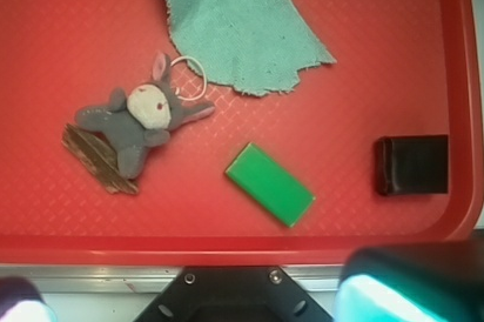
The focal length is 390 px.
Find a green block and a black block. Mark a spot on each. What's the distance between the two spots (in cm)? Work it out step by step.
Green block: pixel (269, 182), depth ≈ 26.9 cm
Black block: pixel (412, 166), depth ≈ 26.7 cm
Offset in the image plane ≈ 10.2 cm
Depth offset = 26.9 - 26.7 = 0.2 cm
Straight-line distance = √(offset in the image plane² + depth offset²) = √(10.2² + 0.2²) = 10.2 cm
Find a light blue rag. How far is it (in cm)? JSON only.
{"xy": [235, 9], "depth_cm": 28.6}
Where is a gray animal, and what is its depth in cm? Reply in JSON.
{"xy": [140, 119], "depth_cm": 24.6}
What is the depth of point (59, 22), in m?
0.286
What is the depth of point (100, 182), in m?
0.278
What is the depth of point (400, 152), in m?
0.267
